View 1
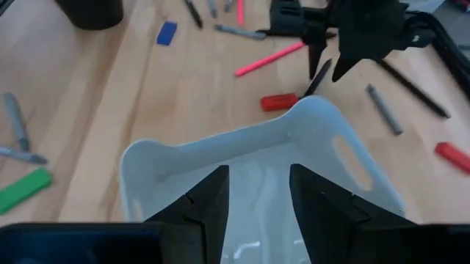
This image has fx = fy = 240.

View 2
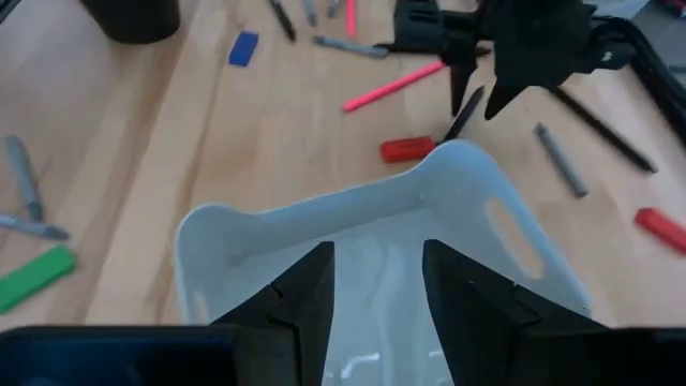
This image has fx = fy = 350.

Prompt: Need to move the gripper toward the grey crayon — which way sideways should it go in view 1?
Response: Right.

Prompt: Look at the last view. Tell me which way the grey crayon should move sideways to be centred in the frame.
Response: Left.

